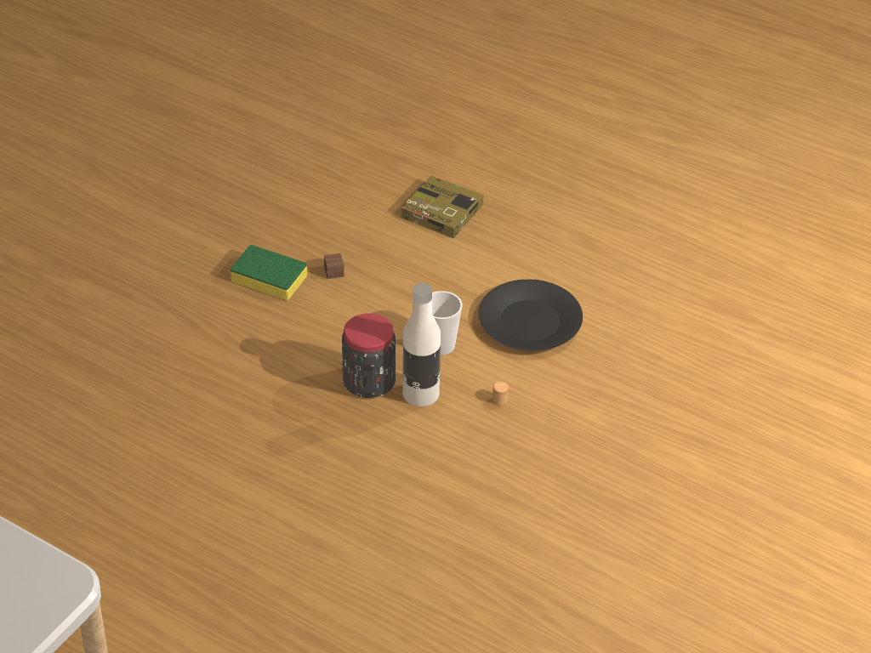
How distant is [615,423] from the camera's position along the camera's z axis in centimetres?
316.2

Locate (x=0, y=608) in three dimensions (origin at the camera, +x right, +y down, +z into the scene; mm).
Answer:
(-512, 331, 2295)

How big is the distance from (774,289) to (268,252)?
2.900 feet

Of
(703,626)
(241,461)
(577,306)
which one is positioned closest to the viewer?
(703,626)

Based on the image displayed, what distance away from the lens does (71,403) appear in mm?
3176

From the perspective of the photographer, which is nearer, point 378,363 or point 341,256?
point 378,363

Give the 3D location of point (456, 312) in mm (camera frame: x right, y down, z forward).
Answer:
(35, -23, 3251)

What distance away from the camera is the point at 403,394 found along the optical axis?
10.480 feet

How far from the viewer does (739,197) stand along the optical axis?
140.89 inches

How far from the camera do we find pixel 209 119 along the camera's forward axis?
3.724 m

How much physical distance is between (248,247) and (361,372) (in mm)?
397

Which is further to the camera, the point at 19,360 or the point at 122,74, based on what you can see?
the point at 122,74

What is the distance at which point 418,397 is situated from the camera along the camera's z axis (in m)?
3.168

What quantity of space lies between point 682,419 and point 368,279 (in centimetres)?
61.4

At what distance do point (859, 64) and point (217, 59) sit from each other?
50.23 inches

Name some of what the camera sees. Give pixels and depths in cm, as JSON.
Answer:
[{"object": "plate", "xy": [530, 315], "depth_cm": 333.7}, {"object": "block", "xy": [333, 265], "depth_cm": 338.3}]

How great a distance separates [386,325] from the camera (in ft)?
10.326

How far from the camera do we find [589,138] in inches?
145.65
